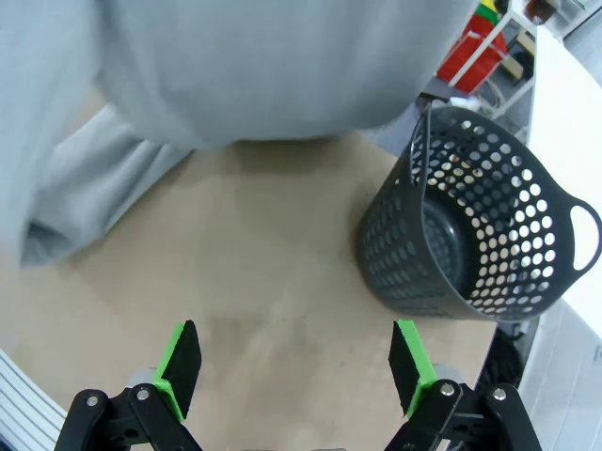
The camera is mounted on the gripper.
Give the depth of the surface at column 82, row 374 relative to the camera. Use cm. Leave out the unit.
35.0
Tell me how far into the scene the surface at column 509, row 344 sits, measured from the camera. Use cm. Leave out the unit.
140.9
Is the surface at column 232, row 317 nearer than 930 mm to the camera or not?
Yes.
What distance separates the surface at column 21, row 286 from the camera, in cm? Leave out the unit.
35.8
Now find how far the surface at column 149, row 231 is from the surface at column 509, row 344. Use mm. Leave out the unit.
1663
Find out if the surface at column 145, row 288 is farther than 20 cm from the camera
Yes.
